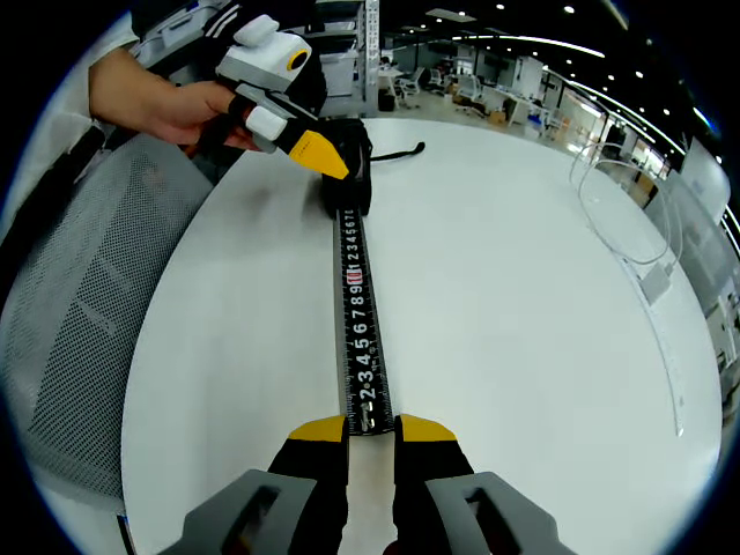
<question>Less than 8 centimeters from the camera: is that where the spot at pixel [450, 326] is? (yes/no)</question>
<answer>No.</answer>
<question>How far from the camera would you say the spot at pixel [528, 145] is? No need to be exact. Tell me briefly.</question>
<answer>Roughly 44 centimeters.</answer>
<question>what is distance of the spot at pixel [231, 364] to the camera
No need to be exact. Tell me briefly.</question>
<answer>It's about 14 centimeters away.</answer>
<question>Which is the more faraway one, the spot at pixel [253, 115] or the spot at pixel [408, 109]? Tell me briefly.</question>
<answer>The spot at pixel [408, 109].</answer>
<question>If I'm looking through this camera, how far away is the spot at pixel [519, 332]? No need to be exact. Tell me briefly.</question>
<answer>About 16 centimeters.</answer>
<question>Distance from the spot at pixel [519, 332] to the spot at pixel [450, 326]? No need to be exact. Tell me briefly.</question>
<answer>About 6 centimeters, straight-line.</answer>
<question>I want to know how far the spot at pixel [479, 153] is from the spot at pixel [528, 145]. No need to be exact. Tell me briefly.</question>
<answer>About 26 centimeters apart.</answer>
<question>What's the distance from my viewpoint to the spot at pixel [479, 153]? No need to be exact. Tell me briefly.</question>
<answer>Roughly 35 centimeters from the viewpoint.</answer>
